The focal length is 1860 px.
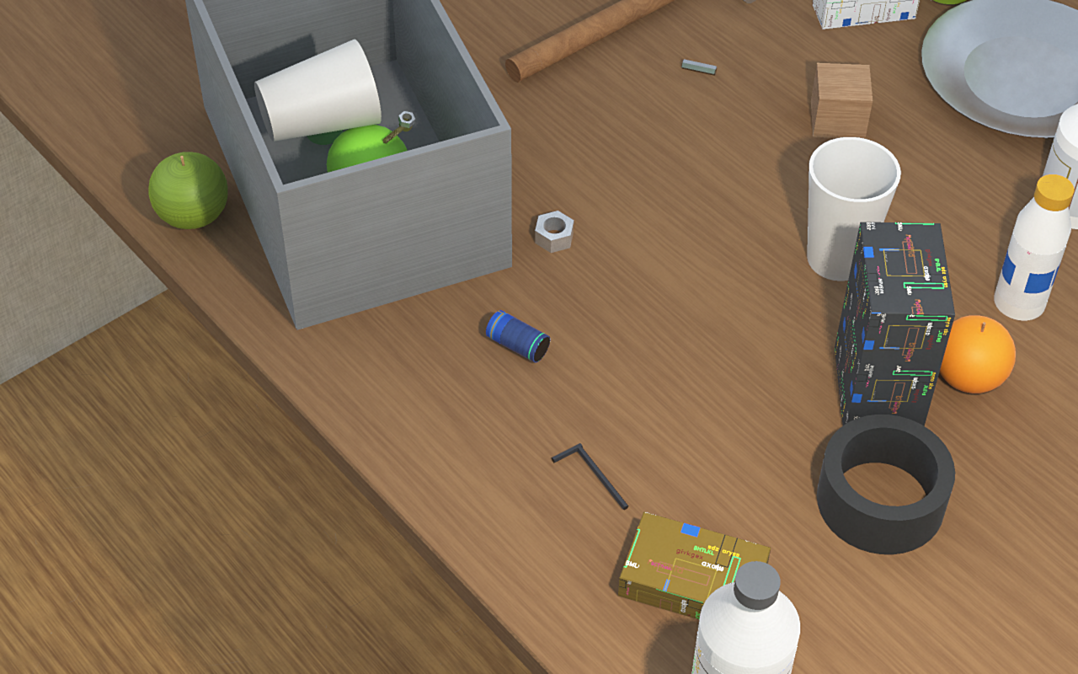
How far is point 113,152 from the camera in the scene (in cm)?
175.0

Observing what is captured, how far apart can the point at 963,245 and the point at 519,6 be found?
51.8cm

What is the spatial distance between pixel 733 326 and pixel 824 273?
0.102 m

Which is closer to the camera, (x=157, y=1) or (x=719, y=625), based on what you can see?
(x=719, y=625)

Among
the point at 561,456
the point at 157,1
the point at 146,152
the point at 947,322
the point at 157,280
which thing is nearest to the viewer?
the point at 947,322

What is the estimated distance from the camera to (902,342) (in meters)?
1.448

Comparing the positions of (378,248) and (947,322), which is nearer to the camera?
(947,322)

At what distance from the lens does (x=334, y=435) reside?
154.1 centimetres

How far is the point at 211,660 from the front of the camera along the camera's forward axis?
88.29 inches

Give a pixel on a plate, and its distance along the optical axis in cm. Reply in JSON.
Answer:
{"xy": [1006, 63], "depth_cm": 183.2}

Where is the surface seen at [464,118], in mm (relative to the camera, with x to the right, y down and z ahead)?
(-66, -192, 1641)

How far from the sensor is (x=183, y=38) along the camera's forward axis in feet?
6.079

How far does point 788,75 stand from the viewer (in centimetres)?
182.5

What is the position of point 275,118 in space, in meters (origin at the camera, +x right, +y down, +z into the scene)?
(-0.227, -0.189, 1.610)

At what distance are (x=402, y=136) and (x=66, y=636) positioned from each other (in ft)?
2.850

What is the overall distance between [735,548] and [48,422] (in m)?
1.305

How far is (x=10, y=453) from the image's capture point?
2.436m

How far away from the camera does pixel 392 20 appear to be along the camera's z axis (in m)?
1.792
